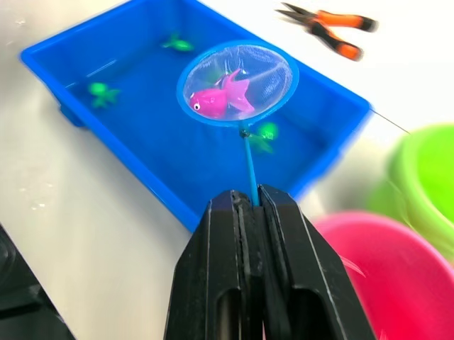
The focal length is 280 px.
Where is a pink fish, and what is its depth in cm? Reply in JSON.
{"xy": [210, 103], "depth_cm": 17.4}
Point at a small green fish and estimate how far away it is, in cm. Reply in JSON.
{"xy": [177, 44], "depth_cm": 37.0}
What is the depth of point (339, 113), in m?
0.271
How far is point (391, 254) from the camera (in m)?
0.180
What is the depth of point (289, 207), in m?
0.071
